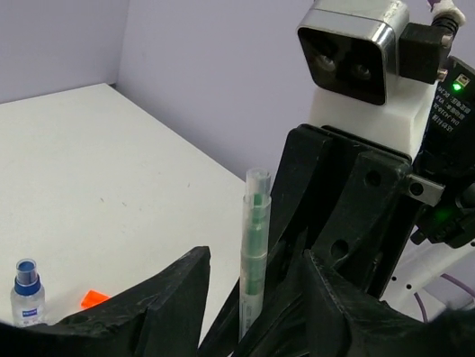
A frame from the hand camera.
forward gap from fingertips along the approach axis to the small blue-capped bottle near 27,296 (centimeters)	9
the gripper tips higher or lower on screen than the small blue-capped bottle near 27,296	higher
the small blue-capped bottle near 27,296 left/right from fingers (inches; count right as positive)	-10
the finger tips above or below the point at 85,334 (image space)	above
